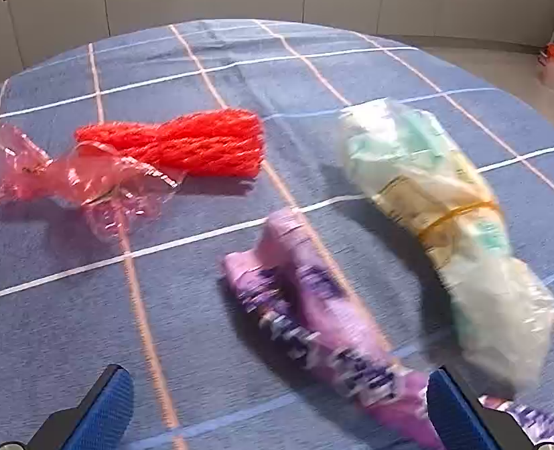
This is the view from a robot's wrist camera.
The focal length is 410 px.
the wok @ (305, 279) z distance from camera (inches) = not in this picture
